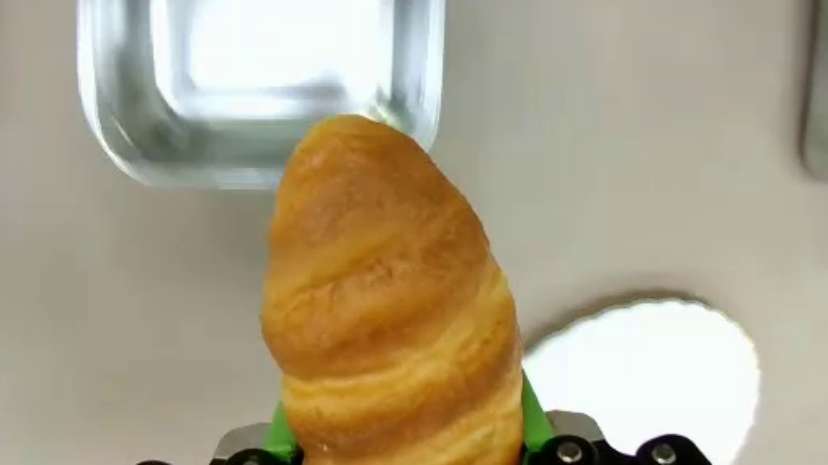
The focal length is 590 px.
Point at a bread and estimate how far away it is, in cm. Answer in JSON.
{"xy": [389, 327], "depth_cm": 9.9}
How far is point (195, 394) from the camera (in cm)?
30.5
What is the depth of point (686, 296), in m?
0.313
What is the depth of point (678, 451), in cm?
9.5
